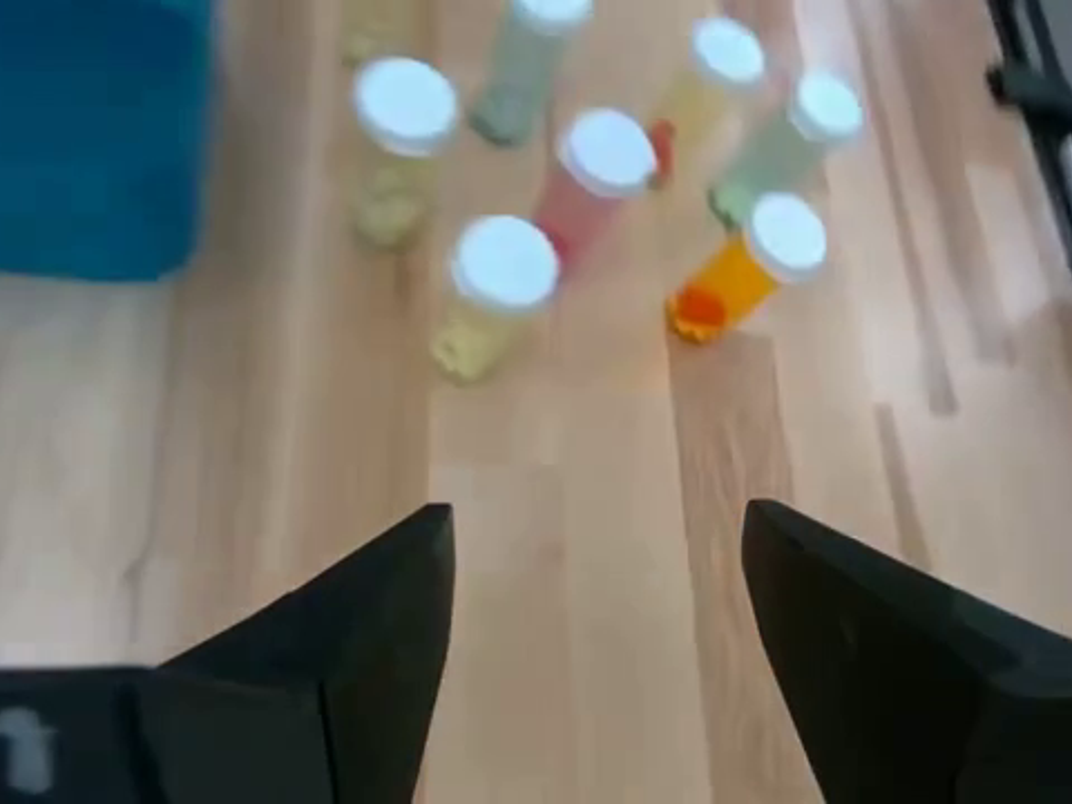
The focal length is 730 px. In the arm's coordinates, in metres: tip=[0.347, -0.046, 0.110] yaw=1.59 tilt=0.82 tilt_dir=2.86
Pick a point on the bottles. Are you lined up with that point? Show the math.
Bottles: pixel (590, 166)
Where the gripper would land if it went straight down: (453, 632)
Error right in the picture: about 0.019 m
Error up in the picture: about 0.123 m
Picture right, in the arm's axes = (cos(yaw), sin(yaw)) = (cos(1.59), sin(1.59)) = (-0.019, 1.000)
Picture up, in the arm's axes = (-sin(yaw), cos(yaw)) = (-1.000, -0.019)
Move = error right * picture right + error up * picture up = 0.019 * (-0.019, 1.000) + 0.123 * (-1.000, -0.019) = (-0.123, 0.017) m
Target = tip + move = (0.347, -0.046) + (-0.123, 0.017) = (0.224, -0.029) m
Distance to move = sqrt((-0.123)^2 + 0.017^2) = 0.124 m
Lined up (within 0.02 m)? 0.124 >= 0.02, so no
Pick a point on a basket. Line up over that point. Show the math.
Basket: pixel (3, 135)
Where the gripper would land if it went straight down: (453, 632)
Error right in the picture: about -0.150 m
Error up in the picture: about 0.140 m
Picture right, in the arm's axes = (cos(yaw), sin(yaw)) = (cos(1.59), sin(1.59)) = (-0.019, 1.000)
Picture up, in the arm's axes = (-sin(yaw), cos(yaw)) = (-1.000, -0.019)
Move = error right * picture right + error up * picture up = -0.150 * (-0.019, 1.000) + 0.140 * (-1.000, -0.019) = (-0.137, -0.153) m
Target = tip + move = (0.347, -0.046) + (-0.137, -0.153) = (0.210, -0.199) m
Distance to move = sqrt((-0.137)^2 + (-0.153)^2) = 0.205 m
Already lined up (within 0.02 m)? 0.205 >= 0.02, so no
